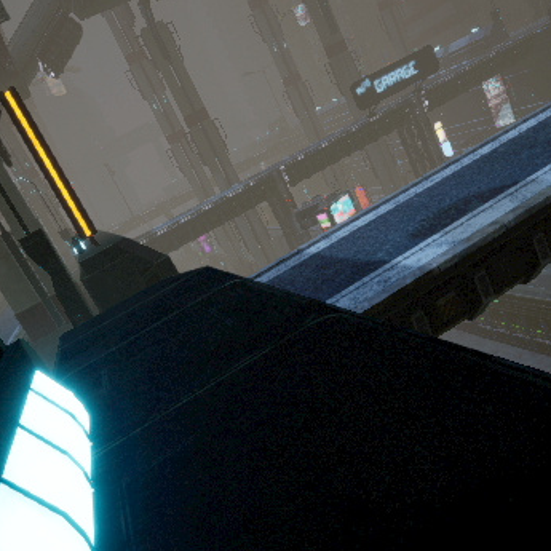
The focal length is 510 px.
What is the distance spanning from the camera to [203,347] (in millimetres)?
2094

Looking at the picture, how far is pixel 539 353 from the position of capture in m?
25.0

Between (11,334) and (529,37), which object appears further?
(529,37)

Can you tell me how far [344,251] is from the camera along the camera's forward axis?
9965 millimetres

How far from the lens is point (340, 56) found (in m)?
51.2

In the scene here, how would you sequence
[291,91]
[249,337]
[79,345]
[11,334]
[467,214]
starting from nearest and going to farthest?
1. [249,337]
2. [79,345]
3. [467,214]
4. [11,334]
5. [291,91]

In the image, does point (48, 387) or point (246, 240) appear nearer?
point (48, 387)

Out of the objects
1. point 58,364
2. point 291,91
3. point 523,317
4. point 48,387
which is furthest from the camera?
point 291,91

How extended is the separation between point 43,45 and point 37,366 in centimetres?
4225

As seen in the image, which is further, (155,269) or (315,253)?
(155,269)

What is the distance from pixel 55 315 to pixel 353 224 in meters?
10.7

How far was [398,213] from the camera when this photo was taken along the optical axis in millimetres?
10759

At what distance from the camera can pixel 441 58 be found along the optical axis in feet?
187

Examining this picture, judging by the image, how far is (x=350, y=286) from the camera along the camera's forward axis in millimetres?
8031

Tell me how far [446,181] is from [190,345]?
1033cm

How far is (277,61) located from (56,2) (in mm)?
28436

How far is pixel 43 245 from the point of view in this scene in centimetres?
1175

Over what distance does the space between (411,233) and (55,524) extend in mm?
8706

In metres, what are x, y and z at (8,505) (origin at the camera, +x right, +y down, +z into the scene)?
(-0.48, 0.41, 0.88)

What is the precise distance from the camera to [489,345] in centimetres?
2735

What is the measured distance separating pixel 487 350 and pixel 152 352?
27402mm

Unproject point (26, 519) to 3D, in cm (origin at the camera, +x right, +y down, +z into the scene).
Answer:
(-45, 44, 88)

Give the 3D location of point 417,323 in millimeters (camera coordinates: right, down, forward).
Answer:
(2256, 786, 8372)
